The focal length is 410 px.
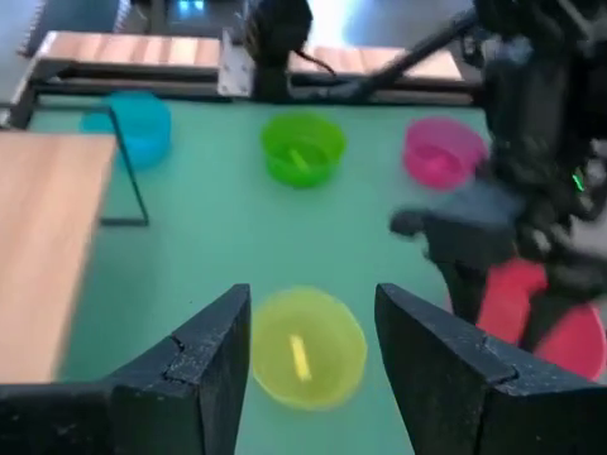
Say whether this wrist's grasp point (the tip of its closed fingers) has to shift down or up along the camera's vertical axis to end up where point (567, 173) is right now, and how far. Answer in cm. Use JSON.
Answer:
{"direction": "up", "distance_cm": 5.2}

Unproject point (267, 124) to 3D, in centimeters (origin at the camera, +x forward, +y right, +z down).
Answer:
(65.2, -5.9, -16.4)

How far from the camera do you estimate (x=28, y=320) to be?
0.269m

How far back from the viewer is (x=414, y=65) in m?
0.664

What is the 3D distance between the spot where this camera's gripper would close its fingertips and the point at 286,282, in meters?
0.378

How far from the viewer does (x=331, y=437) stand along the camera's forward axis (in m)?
0.391

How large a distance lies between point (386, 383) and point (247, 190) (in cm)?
30.1

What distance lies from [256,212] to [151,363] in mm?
482

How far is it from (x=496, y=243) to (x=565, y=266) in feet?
0.182

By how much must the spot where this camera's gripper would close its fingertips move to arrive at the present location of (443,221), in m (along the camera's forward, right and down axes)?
(0.153, 0.084, -0.024)

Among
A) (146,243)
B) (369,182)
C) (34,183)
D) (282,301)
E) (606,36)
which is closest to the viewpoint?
(606,36)

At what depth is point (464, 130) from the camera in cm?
64.7

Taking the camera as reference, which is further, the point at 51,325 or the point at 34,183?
the point at 34,183

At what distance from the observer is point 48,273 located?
0.953 feet

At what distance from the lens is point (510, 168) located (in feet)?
0.833

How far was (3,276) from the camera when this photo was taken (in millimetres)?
284

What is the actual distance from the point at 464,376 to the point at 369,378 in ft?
1.276

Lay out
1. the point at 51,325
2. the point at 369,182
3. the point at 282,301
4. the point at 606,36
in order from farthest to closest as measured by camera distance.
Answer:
the point at 369,182 > the point at 282,301 > the point at 51,325 > the point at 606,36

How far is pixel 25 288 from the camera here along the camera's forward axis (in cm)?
28.1

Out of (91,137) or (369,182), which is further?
(369,182)

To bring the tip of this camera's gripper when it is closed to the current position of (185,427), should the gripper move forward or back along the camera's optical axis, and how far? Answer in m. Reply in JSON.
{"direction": "back", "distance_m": 0.057}

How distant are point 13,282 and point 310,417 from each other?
0.287 m

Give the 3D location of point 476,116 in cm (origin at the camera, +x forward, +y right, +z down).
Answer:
(72.9, 29.7, -19.1)

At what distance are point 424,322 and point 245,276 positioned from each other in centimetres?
41.3

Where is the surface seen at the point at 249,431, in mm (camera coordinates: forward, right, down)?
(383, -52, 194)

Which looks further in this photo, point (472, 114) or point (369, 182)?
point (472, 114)

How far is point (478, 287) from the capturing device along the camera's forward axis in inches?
12.04
